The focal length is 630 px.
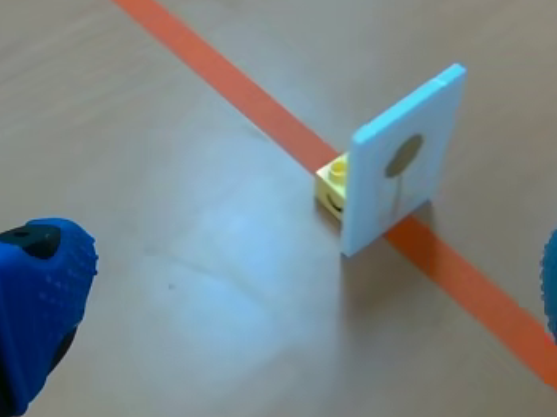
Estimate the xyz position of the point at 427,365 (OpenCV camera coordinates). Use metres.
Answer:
(0.061, 0.065, 0.257)

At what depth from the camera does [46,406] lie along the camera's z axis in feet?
0.81

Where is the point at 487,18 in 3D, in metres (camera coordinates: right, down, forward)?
(0.121, -0.110, 0.364)

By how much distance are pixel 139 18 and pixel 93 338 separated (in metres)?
0.19

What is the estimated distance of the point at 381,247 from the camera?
286mm

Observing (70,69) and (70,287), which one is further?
(70,69)

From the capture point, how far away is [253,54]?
13.66 inches

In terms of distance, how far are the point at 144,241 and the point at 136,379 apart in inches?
2.53

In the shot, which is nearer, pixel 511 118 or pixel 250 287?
pixel 250 287

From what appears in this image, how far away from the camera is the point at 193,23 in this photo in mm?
360

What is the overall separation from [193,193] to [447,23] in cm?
18.1

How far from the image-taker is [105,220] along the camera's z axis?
292mm

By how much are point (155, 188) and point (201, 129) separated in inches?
1.62

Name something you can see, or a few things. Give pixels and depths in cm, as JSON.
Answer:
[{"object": "card", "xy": [406, 158], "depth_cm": 25.8}]

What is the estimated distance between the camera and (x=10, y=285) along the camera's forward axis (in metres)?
0.09

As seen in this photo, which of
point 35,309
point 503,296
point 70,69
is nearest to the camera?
point 35,309

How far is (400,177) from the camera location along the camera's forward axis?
26.7cm

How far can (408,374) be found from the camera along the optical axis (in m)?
0.26
